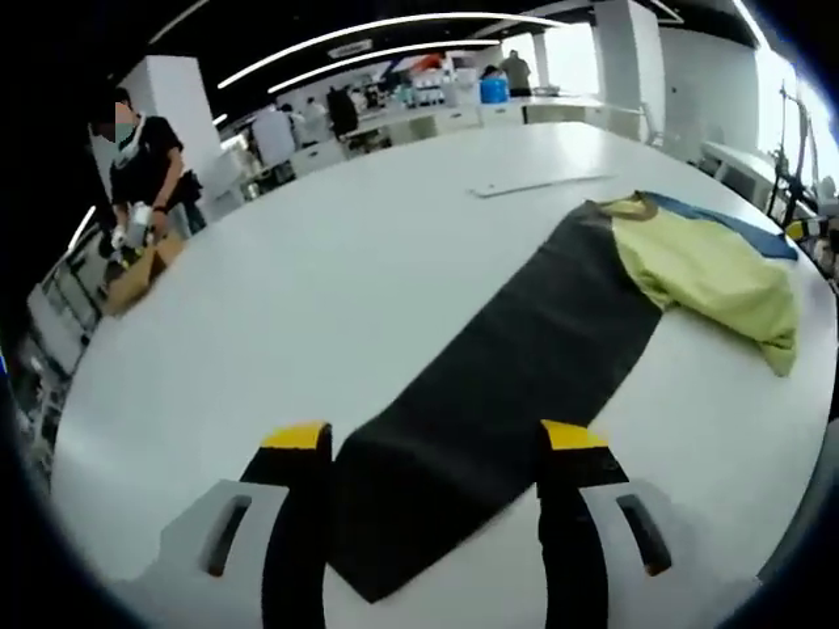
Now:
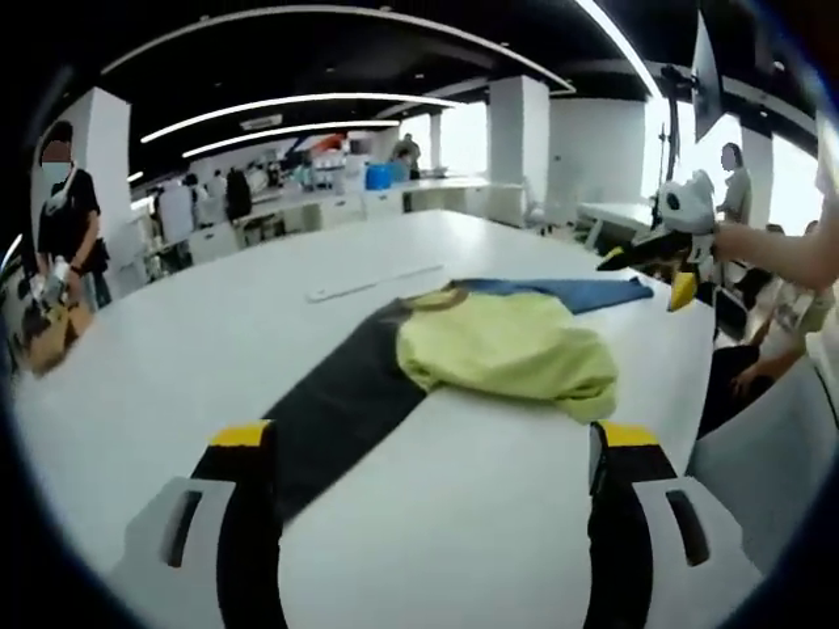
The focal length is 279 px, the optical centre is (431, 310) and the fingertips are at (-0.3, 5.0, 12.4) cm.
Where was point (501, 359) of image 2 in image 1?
[729, 289]
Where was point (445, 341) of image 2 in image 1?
[665, 257]
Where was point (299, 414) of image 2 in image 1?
[514, 328]
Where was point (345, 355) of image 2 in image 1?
[555, 259]
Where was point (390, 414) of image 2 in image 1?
[634, 336]
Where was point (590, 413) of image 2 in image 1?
[782, 366]
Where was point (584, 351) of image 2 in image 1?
[784, 299]
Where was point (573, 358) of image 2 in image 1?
[778, 303]
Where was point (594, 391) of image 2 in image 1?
[789, 342]
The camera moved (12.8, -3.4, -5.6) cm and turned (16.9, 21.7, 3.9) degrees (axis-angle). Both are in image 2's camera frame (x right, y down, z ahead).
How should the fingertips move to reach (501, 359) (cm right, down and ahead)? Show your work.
Match in image 1: (729, 289)
Lens distortion: too large to triangulate
Depth by eye ~ 28.5 cm
Right of the camera ~ 7.4 cm
Down from the camera ~ 5.2 cm
Offset = (right, down, depth) - fingertips = (7.4, 5.2, 28.5) - (-0.3, 5.0, 12.4) = (7.7, 0.2, 16.1) cm
Between the fingers? no
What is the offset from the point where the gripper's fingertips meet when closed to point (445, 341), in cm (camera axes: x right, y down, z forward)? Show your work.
Match in image 1: (665, 257)
Lens distortion: too large to triangulate
Depth by eye ~ 36.5 cm
Right of the camera = (x - centre x) * depth / focal length = (445 - 431) * 36.5 / 279 = 1.8 cm
Down from the camera = (y - centre y) * depth / focal length = (341 - 310) * 36.5 / 279 = 4.1 cm
Offset = (right, down, depth) - fingertips = (1.8, 4.1, 36.5) - (-0.3, 5.0, 12.4) = (2.1, -0.9, 24.1) cm
Between the fingers? no
